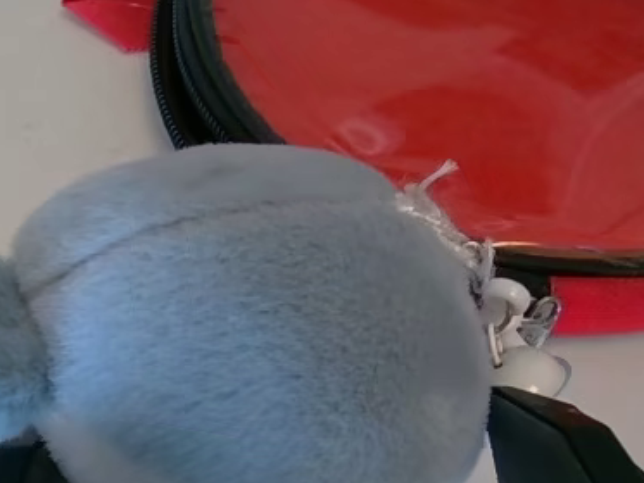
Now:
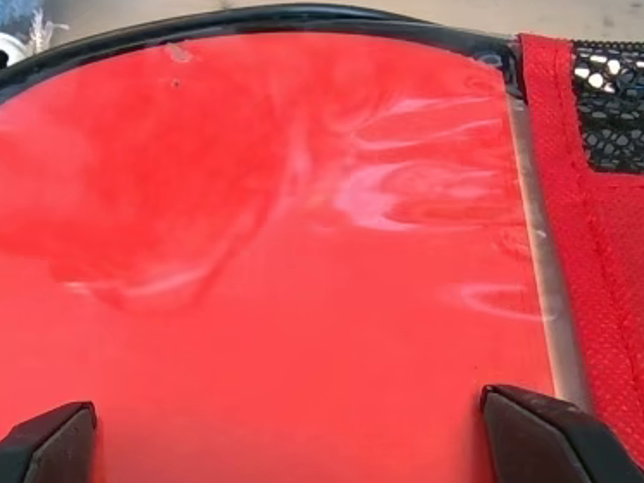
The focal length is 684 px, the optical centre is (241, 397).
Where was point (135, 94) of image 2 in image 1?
out of view
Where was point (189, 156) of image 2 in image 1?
out of view
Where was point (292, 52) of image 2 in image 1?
out of view
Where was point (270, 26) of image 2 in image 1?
out of view
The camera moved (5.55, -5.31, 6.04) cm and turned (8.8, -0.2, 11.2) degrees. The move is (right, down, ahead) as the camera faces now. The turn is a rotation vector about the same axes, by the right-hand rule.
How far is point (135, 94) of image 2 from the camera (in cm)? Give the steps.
Same point in image 1: out of view, so can't triangulate
Depth ≈ 17.5 cm
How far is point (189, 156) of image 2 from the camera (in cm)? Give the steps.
Same point in image 1: out of view, so can't triangulate
Depth ≈ 16.3 cm
